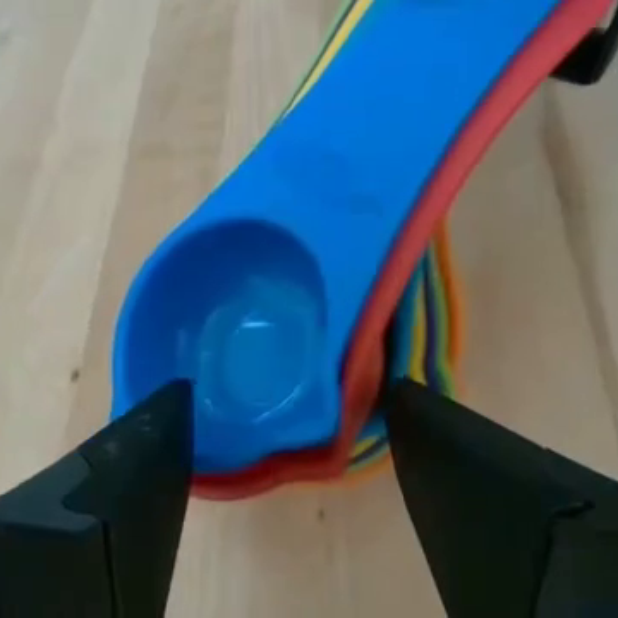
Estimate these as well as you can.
**How much reach is still needed along the approach axis to get level with the small bright blue cup located at <236, 361>? I need it in millimeters. A rough figure will do.**
Roughly 8mm.

**For the fingers to point straight at the small bright blue cup located at <236, 361>, how much horizontal and vertical travel is needed? I need it in millimeters. A rough figure will do.**
12mm left, then 7mm up.

